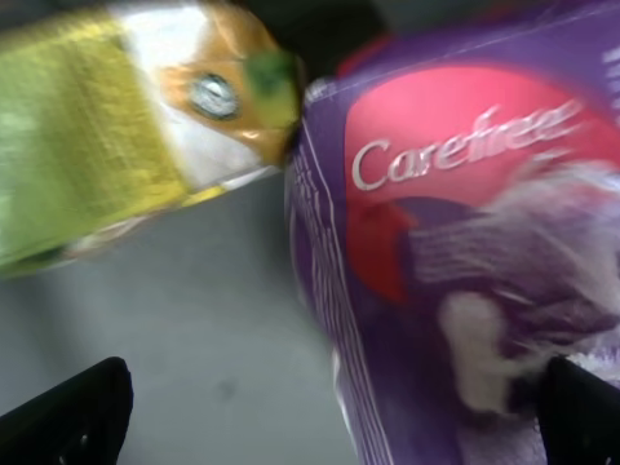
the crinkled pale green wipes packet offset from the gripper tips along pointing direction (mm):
10
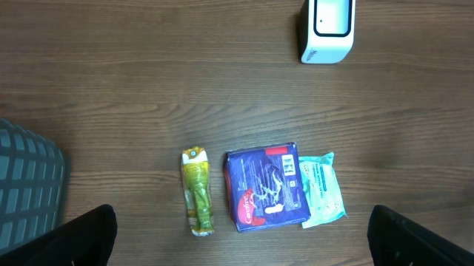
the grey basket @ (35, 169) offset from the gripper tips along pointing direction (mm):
188
